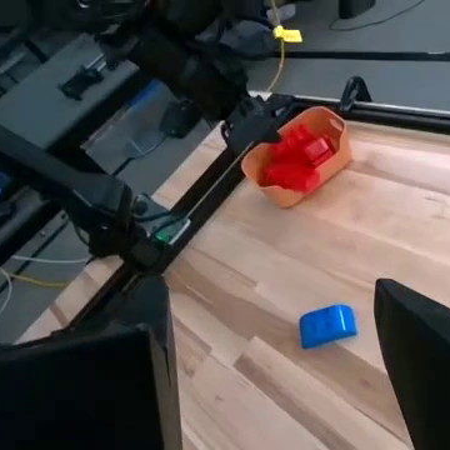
Question: How wide is the small blue block from the gripper's point of view (inches)? Answer in JSON.
Answer: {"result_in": 1.3}

Question: What depth would a depth sensor at the camera report for the small blue block (inches)? Answer in JSON.
Answer: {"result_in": 17.1}

Question: Please estimate the real-world length of the small blue block, taking its longest visible dimension. Measure in inches. Answer in JSON.
Answer: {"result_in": 2.4}

